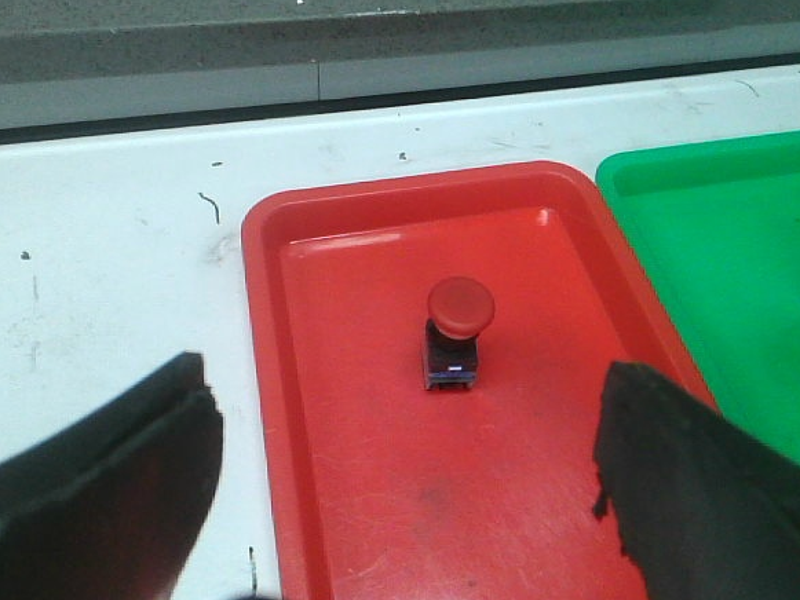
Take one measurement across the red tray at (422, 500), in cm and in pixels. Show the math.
Actual size ≈ 25.8 cm
Opposite edges: (264, 422), (696, 372)
Size in the image = √((696 - 264)² + (422 - 372)²) = 435 px
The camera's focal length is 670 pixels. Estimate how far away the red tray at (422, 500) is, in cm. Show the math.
Distance = focal length · actual size / size in the image = 670 · 25.8 / 435 = 39.7 cm
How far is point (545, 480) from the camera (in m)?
0.391
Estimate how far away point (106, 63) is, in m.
0.489
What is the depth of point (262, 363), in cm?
39.7
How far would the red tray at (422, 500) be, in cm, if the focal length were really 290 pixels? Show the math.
Distance = focal length · actual size / size in the image = 290 · 25.8 / 435 = 17.2 cm
